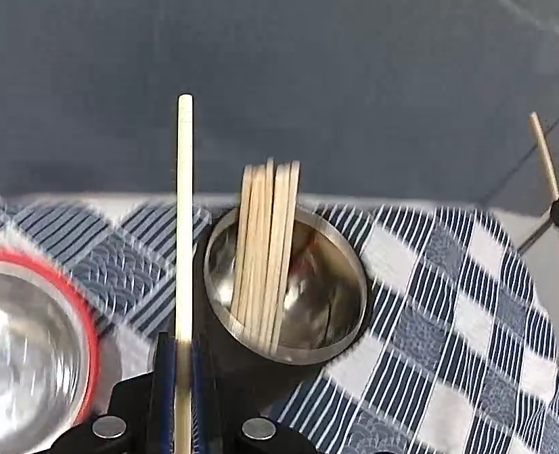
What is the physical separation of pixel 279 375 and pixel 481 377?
1.199 feet

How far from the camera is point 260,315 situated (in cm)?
27.0

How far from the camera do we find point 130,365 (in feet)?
1.036

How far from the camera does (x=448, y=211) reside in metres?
0.600

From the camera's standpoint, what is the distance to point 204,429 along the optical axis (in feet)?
0.251

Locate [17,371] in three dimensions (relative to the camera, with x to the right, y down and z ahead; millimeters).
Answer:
(-197, 113, 260)

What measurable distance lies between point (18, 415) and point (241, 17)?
345 millimetres

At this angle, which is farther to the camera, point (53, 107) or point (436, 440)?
point (436, 440)

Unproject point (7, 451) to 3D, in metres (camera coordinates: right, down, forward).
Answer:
(-0.181, 0.160, 0.213)

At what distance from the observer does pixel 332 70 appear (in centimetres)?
35.1

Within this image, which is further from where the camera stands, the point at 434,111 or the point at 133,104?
the point at 434,111

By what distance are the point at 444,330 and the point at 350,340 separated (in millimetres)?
305

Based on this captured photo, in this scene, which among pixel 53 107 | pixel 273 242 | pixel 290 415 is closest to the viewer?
pixel 273 242

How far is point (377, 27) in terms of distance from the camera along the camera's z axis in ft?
1.057

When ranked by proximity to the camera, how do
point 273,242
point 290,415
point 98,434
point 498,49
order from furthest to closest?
point 498,49 > point 290,415 > point 273,242 > point 98,434

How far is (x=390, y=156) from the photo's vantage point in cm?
47.7

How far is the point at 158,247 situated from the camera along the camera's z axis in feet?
1.296

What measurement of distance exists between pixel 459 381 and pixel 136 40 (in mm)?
471

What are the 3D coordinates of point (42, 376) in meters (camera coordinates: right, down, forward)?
(-0.174, 0.115, 0.262)

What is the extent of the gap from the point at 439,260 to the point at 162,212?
1.200 feet

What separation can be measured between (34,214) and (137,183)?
4.34 inches

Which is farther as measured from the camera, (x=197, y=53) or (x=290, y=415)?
(x=290, y=415)

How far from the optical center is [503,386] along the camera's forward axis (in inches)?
18.04
